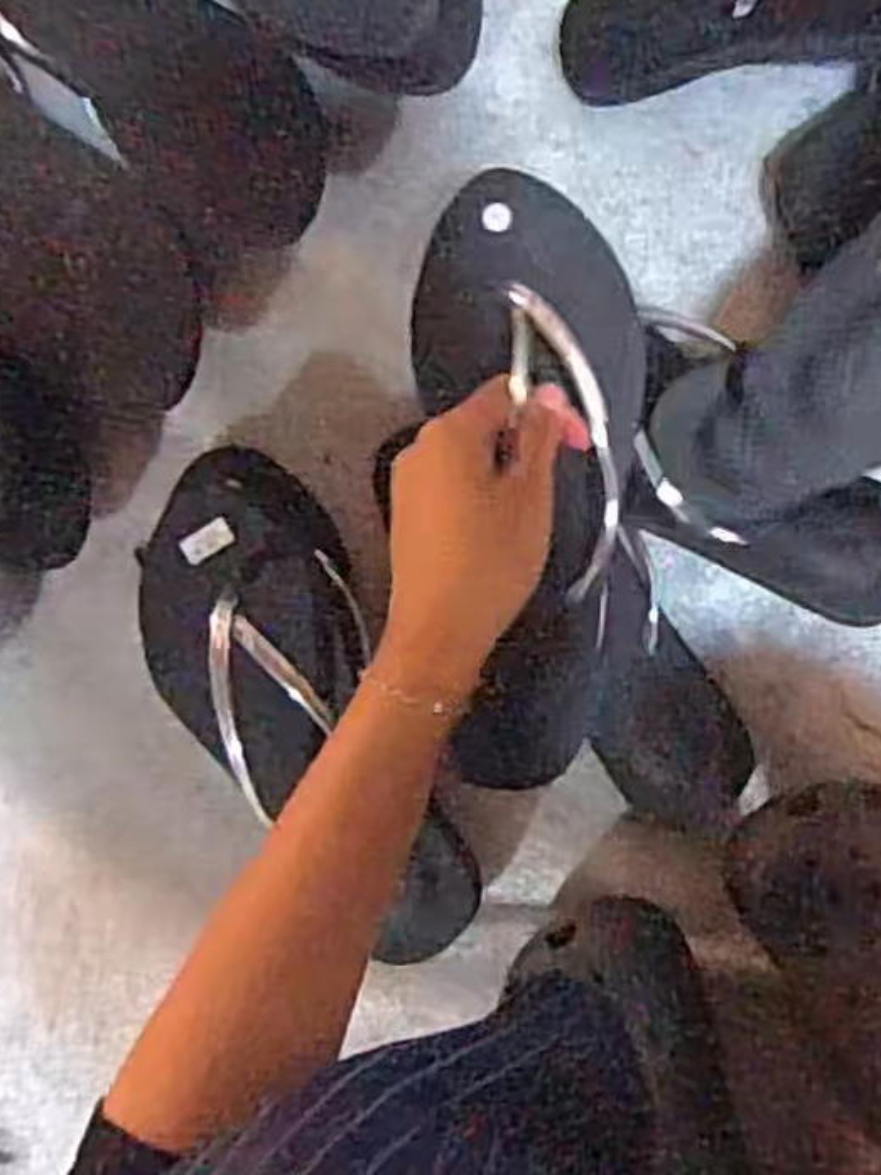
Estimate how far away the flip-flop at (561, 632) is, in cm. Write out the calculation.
Edges: (491, 167), (553, 781)
Real span ≈ 27.3 cm
Span in the image = sqrt((553 - 491)^2 + (781 - 167)^2) = 617 px
Focal length ≈ 1140 px
Distance = focal length * real span / span in the image = 1140 * 27.3 / 617 = 50.4 cm
